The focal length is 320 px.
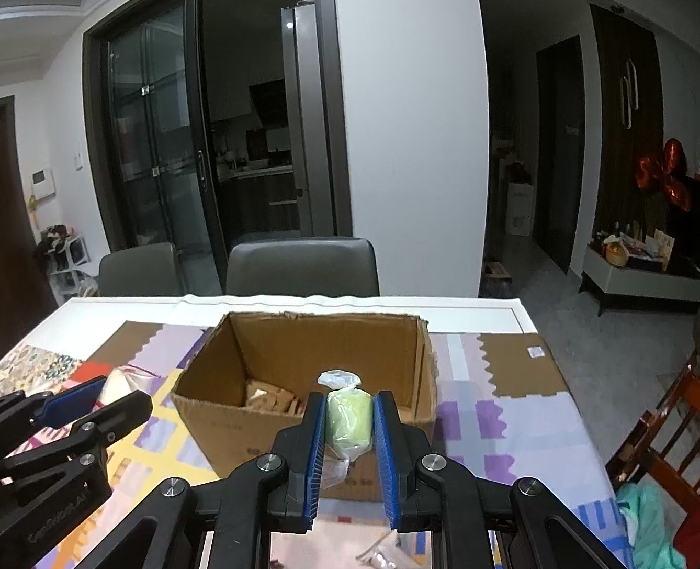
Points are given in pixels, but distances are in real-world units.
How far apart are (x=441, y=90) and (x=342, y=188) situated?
1.970ft

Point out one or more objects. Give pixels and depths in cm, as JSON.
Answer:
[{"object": "green wrapped snack", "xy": [348, 418], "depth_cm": 10.9}, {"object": "box", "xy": [218, 425], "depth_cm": 24.9}, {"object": "silver packet", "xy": [394, 562], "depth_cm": 20.2}]

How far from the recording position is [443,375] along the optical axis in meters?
0.463

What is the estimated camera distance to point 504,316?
59.6 cm

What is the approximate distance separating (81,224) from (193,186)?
98.2 cm

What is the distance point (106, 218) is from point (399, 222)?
176.7 centimetres

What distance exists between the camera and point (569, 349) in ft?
4.942

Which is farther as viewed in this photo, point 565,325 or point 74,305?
point 565,325

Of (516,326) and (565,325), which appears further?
(565,325)

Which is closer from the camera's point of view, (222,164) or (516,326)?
(516,326)

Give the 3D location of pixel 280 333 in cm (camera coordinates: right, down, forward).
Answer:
(-8.2, 5.7, 37.2)

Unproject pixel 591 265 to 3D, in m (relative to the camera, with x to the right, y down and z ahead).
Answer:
(1.744, -0.184, 1.862)

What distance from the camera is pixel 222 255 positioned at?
1683mm

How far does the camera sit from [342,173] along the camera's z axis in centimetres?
131.9

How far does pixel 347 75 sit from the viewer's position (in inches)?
44.07

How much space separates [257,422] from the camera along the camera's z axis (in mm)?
236

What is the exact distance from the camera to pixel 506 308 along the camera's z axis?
24.56 inches

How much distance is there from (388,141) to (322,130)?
1.074ft
